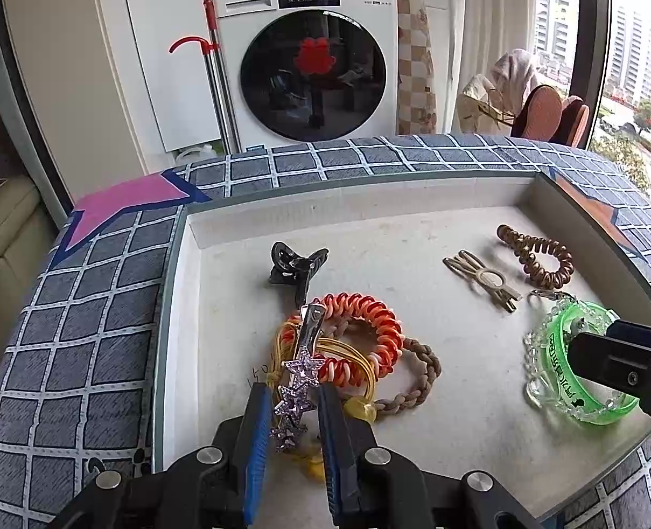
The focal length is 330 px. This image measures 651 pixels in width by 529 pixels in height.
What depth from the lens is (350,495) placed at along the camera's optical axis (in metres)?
0.07

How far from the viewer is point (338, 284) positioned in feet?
0.62

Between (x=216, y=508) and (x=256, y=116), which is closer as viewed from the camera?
(x=216, y=508)

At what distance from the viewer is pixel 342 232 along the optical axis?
8.79 inches

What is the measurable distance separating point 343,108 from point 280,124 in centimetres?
22.5

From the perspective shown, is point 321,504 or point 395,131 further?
point 395,131

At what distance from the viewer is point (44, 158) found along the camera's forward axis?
0.64m

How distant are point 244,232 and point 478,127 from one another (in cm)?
92.3

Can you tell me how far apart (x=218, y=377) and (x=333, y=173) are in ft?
0.69

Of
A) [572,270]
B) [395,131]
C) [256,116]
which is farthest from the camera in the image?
[395,131]

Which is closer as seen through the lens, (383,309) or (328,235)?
(383,309)

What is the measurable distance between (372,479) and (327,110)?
1176 mm

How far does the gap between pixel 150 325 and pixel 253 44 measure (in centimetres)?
102.1

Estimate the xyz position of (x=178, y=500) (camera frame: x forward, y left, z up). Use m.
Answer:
(0.054, 0.032, -0.051)

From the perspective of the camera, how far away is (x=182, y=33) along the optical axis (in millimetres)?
797

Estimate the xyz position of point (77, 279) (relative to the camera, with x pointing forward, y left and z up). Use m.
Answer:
(0.212, 0.196, -0.006)

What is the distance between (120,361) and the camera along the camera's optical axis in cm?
15.6

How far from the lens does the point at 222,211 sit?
207 millimetres

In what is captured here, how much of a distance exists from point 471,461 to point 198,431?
0.12 m

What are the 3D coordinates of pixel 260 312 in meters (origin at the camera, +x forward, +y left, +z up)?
(0.176, 0.035, -0.026)

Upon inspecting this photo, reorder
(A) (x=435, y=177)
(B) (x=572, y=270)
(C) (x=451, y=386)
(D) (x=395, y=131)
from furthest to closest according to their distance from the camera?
(D) (x=395, y=131), (A) (x=435, y=177), (B) (x=572, y=270), (C) (x=451, y=386)

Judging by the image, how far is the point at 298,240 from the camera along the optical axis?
0.22 meters

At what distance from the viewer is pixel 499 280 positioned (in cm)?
18.9
